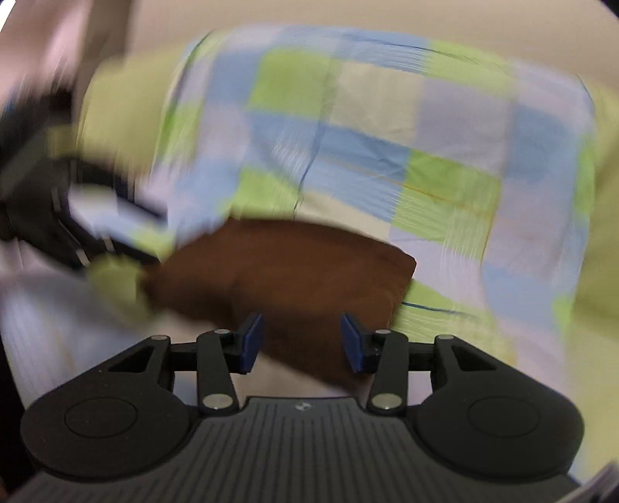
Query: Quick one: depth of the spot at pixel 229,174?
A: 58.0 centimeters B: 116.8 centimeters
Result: A: 58.0 centimeters
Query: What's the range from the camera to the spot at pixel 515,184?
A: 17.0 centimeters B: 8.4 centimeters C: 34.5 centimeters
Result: C: 34.5 centimeters
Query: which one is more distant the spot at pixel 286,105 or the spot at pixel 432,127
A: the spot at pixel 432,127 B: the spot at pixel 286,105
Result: B: the spot at pixel 286,105
